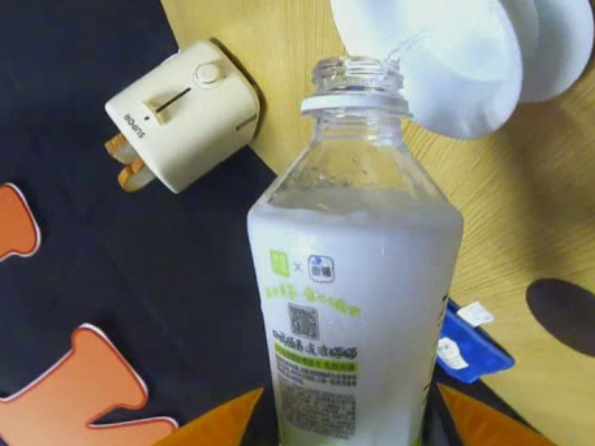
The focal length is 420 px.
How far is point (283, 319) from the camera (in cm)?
9.8
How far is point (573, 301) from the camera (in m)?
0.24
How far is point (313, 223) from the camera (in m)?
0.09
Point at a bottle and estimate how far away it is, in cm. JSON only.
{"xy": [354, 223], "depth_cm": 8.7}
